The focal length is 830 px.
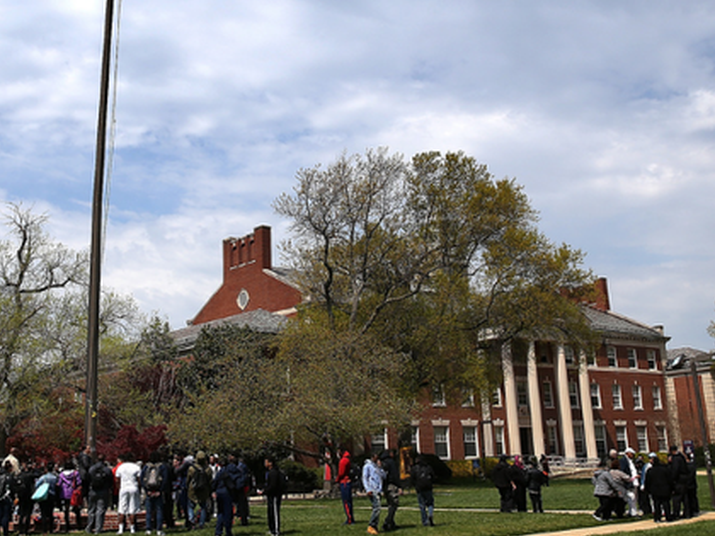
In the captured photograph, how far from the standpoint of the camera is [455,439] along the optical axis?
5666 centimetres

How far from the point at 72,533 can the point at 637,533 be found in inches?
445

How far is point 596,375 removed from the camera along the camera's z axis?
67270 millimetres

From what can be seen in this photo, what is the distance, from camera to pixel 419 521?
61.3 ft

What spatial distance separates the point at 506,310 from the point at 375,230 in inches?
312

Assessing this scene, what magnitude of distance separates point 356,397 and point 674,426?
48215 mm

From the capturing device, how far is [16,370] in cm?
3633

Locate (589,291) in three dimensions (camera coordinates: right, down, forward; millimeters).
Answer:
(12051, 1232, 44674)

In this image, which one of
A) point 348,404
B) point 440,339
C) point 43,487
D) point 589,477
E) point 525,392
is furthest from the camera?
point 525,392

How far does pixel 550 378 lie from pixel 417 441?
15.1 metres

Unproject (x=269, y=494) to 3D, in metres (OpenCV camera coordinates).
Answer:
(-1.66, 4.26, 15.56)

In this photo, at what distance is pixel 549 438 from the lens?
63174 millimetres

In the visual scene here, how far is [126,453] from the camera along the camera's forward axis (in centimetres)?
3476

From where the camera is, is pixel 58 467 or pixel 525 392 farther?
pixel 525 392

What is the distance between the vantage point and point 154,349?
152 ft

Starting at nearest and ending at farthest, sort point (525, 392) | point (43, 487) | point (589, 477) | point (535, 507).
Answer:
point (43, 487)
point (535, 507)
point (589, 477)
point (525, 392)

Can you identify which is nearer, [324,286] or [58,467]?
[58,467]

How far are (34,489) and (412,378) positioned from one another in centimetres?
2547

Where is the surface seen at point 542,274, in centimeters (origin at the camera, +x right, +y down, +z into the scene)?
(897, 32, 4162)

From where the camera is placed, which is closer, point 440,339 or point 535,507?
point 535,507

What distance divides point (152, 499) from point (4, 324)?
23.0 m

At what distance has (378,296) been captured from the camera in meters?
41.0

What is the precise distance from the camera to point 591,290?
4504 centimetres
